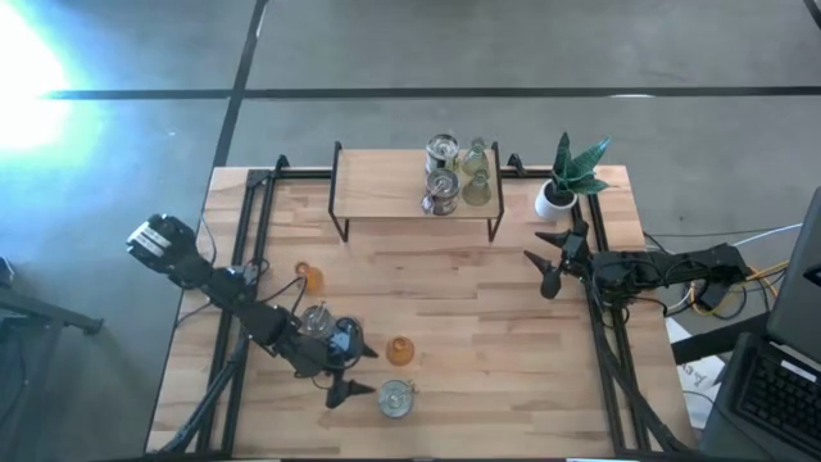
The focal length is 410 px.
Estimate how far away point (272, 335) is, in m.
0.762
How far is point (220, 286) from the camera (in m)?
0.705
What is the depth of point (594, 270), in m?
0.859
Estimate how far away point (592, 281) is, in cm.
86.8
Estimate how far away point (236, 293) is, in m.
0.724
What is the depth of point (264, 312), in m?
0.754
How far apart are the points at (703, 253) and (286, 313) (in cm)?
85.9
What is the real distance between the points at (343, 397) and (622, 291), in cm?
61.6
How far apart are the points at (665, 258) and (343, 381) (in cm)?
69.5
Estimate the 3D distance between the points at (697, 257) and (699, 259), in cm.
0.7
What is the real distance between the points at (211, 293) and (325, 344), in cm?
23.5
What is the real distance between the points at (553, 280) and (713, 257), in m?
0.334
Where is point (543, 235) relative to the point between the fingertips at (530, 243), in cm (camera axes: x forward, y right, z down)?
-0.8, 2.7, -1.8
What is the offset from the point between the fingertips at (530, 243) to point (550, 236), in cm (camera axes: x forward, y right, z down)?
-1.8, 4.2, -1.5
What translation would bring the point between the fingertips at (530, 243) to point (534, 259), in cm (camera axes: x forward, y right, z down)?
-3.2, -0.1, 3.7
